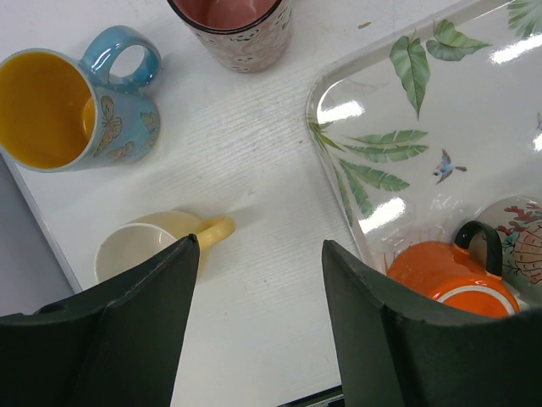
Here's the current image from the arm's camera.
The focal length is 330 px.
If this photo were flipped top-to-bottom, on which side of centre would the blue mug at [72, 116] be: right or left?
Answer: left
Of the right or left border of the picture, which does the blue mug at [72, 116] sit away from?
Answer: right
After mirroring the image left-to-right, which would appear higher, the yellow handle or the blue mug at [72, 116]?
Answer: the blue mug
